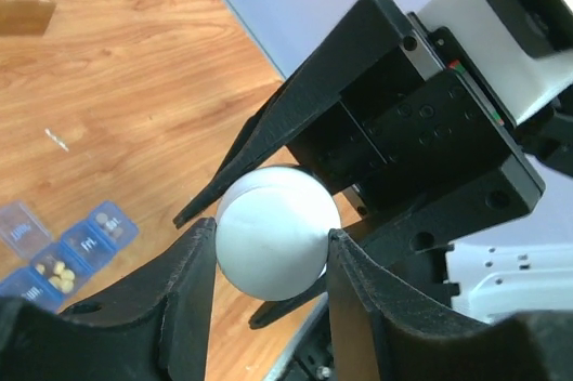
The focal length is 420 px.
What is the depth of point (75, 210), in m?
0.360
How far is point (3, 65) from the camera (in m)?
0.378
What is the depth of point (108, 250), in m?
0.340
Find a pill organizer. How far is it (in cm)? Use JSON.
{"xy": [63, 250], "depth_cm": 32.0}
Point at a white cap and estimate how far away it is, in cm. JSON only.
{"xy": [277, 228], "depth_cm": 14.2}
